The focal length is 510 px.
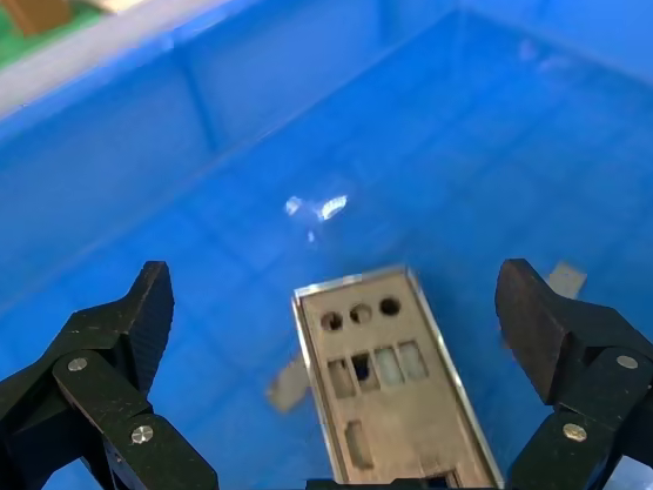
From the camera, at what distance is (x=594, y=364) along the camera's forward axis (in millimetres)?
107

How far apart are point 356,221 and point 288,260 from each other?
0.04 m

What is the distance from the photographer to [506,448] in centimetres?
17.2

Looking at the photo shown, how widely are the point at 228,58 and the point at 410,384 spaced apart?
15.8 centimetres

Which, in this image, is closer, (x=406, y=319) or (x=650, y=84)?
(x=406, y=319)

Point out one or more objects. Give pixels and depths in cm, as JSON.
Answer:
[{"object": "plate", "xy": [391, 388], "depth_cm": 16.8}]

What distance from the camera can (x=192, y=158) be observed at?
0.24 m

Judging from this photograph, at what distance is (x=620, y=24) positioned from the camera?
0.26 metres

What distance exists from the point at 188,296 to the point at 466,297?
0.11 meters

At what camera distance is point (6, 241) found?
202mm

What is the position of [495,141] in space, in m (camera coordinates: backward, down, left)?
(-0.252, -0.050, -0.081)

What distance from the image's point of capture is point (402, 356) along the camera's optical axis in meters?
0.17

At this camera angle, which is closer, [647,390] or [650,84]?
[647,390]

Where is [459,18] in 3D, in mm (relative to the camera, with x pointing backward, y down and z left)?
(-311, -137, -80)

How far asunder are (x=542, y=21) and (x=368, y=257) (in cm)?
17.7

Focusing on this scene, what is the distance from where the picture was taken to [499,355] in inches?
7.51

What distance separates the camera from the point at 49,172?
0.20m

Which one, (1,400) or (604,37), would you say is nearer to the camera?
(1,400)
